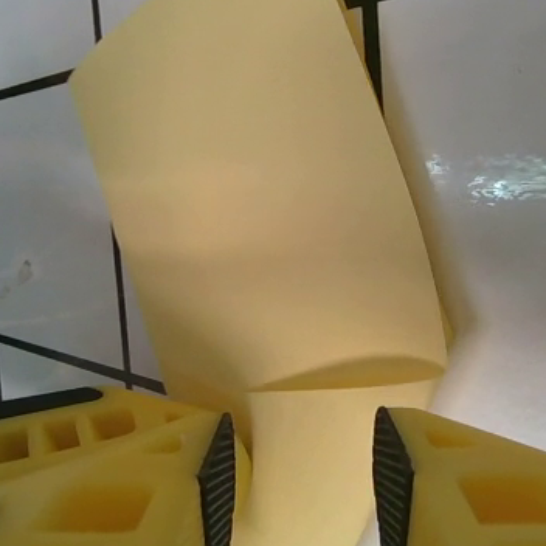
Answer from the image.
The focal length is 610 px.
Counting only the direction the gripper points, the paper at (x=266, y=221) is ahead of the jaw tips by 6.5 cm.
